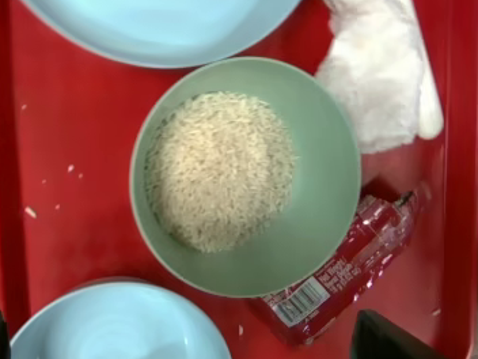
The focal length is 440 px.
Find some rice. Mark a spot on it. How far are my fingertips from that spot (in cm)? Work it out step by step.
Where the fingertips would meet: pixel (179, 332), depth ≈ 9.5 cm
Rice: pixel (220, 154), depth ≈ 24.4 cm
Ahead = object depth − fingertip depth = 24.4 − 9.5 = 14.9 cm
Right of the fingertips ≈ 2.1 cm
Down from the fingertips ≈ -4.6 cm
Distance = √(ahead² + right² + down²) = √(14.9² + 2.1² + (-4.6)²) = 15.7 cm
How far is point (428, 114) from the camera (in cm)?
27.6
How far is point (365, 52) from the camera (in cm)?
24.5
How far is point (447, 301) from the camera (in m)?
0.300
